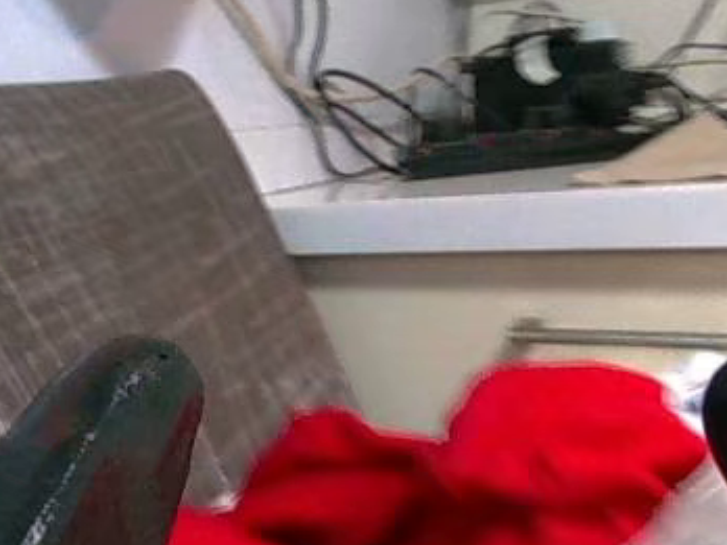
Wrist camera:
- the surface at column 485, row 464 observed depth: 23.5 centimeters
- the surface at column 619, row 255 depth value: 49.1 centimeters
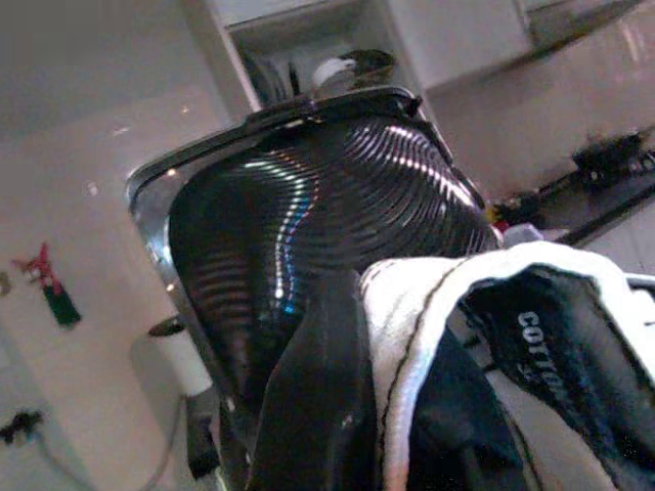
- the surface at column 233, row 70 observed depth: 101.3 centimeters
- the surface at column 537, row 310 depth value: 7.6 centimeters
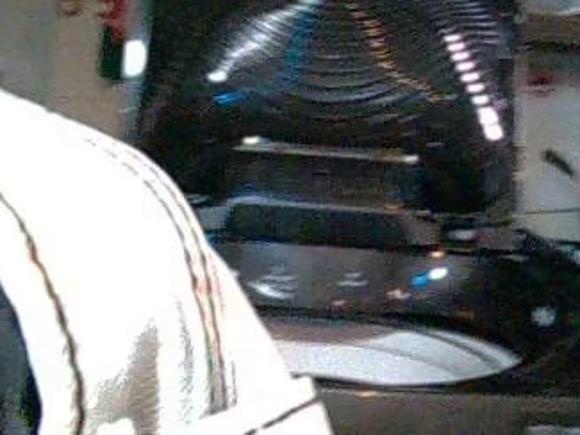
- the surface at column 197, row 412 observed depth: 7.7 centimeters
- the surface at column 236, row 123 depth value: 79.7 centimeters
